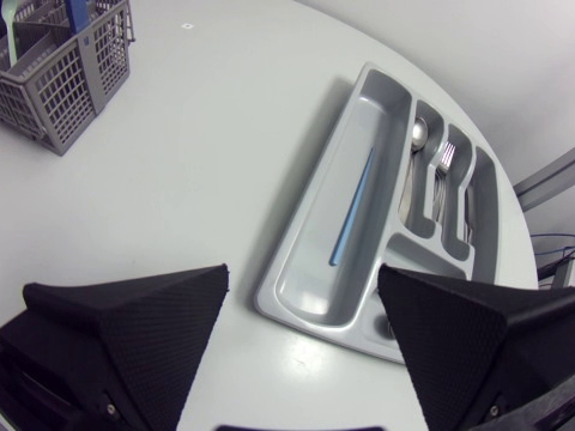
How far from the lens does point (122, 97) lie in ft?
0.874

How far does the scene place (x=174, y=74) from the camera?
0.300 m

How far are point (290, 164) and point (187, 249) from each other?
14.4 cm

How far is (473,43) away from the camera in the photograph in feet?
1.385

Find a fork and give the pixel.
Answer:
(445,162)

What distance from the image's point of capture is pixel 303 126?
32.7cm

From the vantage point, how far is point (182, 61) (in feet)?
1.025

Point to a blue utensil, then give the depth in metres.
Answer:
[349,218], 0.290 metres

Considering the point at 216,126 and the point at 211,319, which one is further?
the point at 216,126

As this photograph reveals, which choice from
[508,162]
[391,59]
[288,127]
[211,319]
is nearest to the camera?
[211,319]

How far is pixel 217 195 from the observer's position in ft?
0.855

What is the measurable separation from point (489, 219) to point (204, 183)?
39.4 cm

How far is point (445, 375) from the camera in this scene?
55mm

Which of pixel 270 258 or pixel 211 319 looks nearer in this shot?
pixel 211 319

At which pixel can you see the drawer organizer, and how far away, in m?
[308, 269], 0.257 m

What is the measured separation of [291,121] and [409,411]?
377mm

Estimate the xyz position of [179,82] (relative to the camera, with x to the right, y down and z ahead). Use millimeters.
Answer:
(-141, -167, 298)

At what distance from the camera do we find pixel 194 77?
308 mm

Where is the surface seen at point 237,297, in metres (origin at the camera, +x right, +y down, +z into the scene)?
(-0.044, 0.072, 0.231)

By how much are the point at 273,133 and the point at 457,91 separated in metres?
0.561

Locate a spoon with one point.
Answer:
(416, 132)
